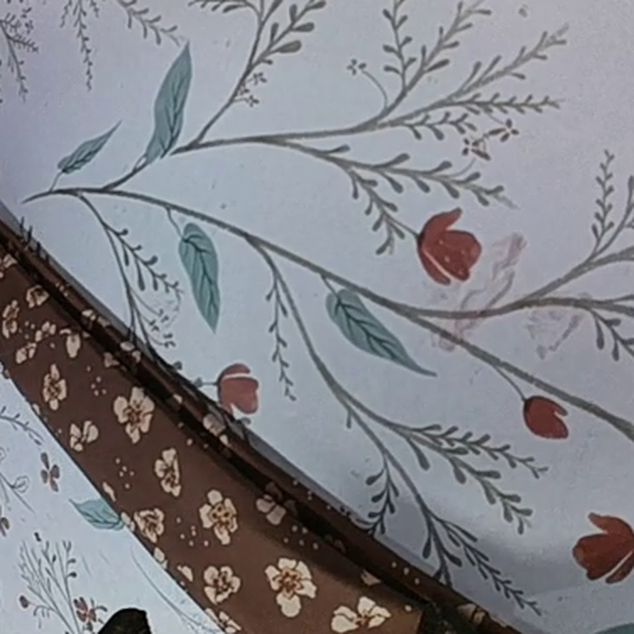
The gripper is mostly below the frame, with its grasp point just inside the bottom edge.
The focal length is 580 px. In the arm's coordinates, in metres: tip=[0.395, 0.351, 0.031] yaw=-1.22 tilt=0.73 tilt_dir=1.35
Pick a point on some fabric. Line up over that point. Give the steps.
Fabric: at (310, 592)
Spot straight below the gripper: (326, 596)
Error right in the picture ≈ -0.003 m
Error up in the picture ≈ 0.000 m
Picture right, in the arm's axes = (cos(yaw), sin(yaw)) = (cos(-1.22), sin(-1.22)) = (0.344, -0.939)
Picture up, in the arm's axes = (-sin(yaw), cos(yaw)) = (0.939, 0.344)
Move = error right × picture right + error up × picture up = -0.003 × (0.344, -0.939) + 0.000 × (0.939, 0.344) = (-0.001, 0.003) m
Target = tip + move = (0.395, 0.351) + (-0.001, 0.003) = (0.394, 0.354) m
Length of the move = √((-0.001)² + 0.003²) = 0.003 m
Already lined up (within 0.02 m)? 0.003 < 0.02, so yes
